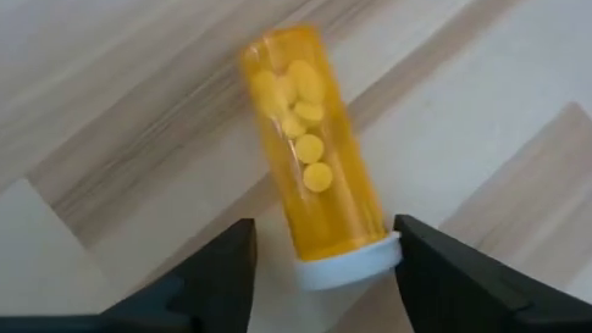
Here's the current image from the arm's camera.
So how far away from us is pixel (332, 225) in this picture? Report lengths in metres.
0.10 metres, roughly.
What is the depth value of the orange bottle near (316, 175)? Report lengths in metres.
That's 0.10 metres.
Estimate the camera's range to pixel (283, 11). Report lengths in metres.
It's about 0.11 metres away.
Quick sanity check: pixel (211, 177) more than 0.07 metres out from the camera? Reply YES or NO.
YES
